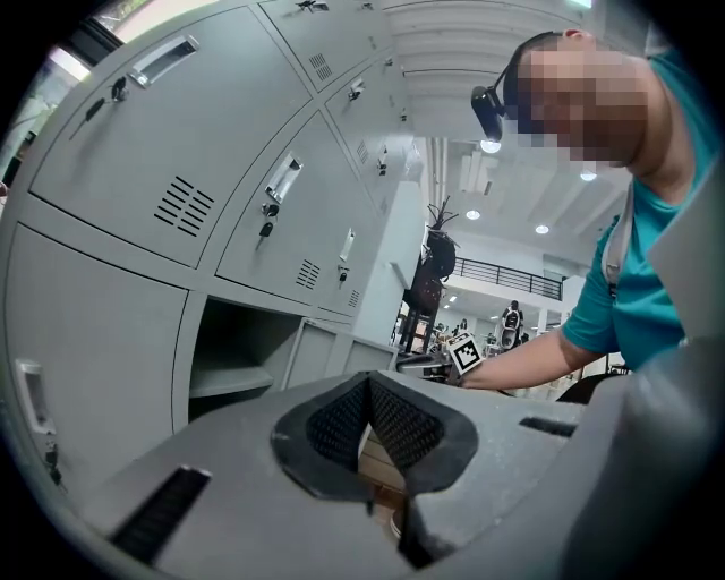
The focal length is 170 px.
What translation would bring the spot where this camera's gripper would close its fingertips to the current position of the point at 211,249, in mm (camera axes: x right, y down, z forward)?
(-234, -107, 93)

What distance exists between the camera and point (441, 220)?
168.3 centimetres

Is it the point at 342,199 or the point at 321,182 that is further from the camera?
the point at 342,199

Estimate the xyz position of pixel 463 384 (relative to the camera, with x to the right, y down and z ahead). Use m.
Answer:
(0.233, 0.229, 0.330)

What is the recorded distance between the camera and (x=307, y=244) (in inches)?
15.25

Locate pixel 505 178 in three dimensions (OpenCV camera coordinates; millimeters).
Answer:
(3668, -2760, 3200)

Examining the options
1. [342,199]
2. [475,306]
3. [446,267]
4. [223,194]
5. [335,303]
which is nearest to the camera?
[223,194]

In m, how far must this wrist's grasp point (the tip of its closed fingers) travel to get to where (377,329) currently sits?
0.75

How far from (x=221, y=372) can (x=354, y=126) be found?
2.547 ft

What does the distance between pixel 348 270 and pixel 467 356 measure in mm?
406

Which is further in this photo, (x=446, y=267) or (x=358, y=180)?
(x=446, y=267)

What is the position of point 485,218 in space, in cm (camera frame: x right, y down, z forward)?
(398.5, -220.3, 467.6)

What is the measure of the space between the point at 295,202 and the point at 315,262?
0.16m

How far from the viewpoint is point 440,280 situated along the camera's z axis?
154.4 centimetres

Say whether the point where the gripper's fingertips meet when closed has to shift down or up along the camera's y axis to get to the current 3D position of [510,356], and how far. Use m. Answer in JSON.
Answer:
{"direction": "down", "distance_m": 0.119}

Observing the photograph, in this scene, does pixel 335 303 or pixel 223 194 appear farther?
pixel 335 303

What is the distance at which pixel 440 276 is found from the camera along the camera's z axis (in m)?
1.54

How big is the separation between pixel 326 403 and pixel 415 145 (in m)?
1.52

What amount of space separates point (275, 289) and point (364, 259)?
40.8cm

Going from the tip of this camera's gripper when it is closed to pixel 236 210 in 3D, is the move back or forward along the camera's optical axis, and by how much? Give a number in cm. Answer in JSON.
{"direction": "forward", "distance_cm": 11.2}

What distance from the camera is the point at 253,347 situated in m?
0.48

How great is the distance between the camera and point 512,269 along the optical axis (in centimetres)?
478.7

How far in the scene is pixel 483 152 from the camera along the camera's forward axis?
295.9cm

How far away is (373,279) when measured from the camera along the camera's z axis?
2.554ft

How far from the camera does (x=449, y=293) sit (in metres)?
5.56

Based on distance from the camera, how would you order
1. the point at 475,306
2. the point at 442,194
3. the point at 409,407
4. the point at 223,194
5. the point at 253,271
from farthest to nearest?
the point at 475,306
the point at 442,194
the point at 253,271
the point at 223,194
the point at 409,407

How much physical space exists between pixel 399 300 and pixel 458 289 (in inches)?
208.83
